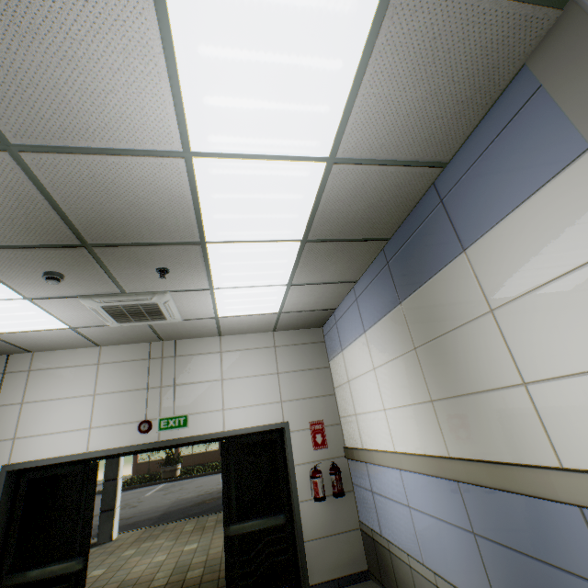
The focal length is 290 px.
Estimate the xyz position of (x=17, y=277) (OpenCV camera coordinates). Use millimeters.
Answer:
(-2724, -168, 2900)

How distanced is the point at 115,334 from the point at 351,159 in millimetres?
4406

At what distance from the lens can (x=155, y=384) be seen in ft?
16.3

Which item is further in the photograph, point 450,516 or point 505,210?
point 450,516

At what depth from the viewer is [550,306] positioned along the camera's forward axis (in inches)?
66.1

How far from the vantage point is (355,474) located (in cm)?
470

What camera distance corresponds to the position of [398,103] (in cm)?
183

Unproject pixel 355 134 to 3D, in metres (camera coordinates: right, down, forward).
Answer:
(0.41, -1.08, 1.99)

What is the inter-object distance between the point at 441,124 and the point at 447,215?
700 mm

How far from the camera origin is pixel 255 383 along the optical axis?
5.24m

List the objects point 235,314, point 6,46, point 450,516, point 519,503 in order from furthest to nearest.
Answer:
1. point 235,314
2. point 450,516
3. point 519,503
4. point 6,46

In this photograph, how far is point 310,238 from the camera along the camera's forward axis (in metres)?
3.02

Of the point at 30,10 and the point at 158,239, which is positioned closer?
the point at 30,10

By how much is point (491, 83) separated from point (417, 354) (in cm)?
220

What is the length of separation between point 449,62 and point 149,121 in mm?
1747

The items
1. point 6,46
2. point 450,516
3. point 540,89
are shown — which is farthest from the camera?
point 450,516

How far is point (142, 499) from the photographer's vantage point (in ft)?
48.4

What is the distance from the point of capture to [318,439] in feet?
16.5

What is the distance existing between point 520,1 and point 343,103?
36.7 inches

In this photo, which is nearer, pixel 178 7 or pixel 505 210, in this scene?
pixel 178 7

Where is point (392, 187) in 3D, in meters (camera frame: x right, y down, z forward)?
(0.85, -0.91, 2.52)

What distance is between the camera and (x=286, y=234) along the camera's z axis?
2906mm

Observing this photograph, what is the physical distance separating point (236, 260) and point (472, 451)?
2.73m
